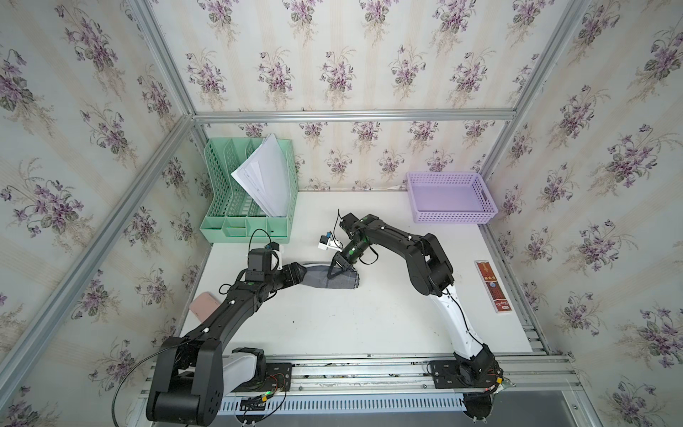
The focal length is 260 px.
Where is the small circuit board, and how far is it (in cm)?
(255, 403), 72.8 cm
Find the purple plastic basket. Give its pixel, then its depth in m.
(435, 197), 1.235 m
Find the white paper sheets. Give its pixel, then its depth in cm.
(263, 173), 97.0 cm
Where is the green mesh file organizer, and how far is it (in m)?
(237, 215), 1.126 m
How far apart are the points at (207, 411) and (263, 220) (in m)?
0.69
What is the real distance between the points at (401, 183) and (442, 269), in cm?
68.3
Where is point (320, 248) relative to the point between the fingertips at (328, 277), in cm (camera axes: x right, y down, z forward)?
-2.7, -10.0, -0.6
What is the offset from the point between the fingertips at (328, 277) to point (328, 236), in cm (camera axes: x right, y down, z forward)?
0.0, -14.4, 0.1
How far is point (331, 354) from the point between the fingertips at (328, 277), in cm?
23.7
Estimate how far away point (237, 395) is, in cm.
72.5
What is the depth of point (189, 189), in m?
0.97
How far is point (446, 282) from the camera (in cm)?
64.5
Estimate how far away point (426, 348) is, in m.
0.81
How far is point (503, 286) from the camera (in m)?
0.93
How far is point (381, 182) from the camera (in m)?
1.25
